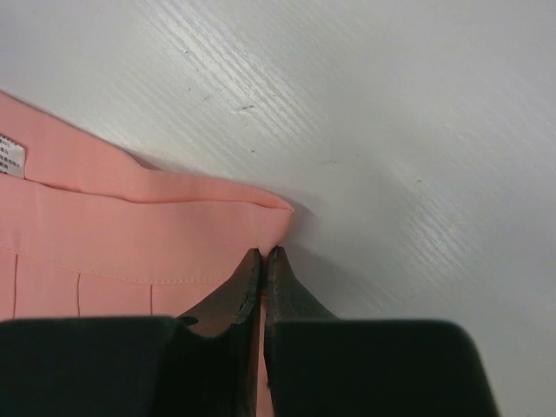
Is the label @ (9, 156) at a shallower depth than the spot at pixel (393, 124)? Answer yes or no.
no
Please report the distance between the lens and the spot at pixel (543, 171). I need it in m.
0.127 m
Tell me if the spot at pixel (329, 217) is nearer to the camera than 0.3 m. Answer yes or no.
yes
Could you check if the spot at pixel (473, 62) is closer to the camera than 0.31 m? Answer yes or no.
yes
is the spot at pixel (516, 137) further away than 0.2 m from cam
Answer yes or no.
no
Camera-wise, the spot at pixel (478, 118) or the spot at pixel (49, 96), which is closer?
the spot at pixel (478, 118)
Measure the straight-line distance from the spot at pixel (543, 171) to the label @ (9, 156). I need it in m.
0.234 m
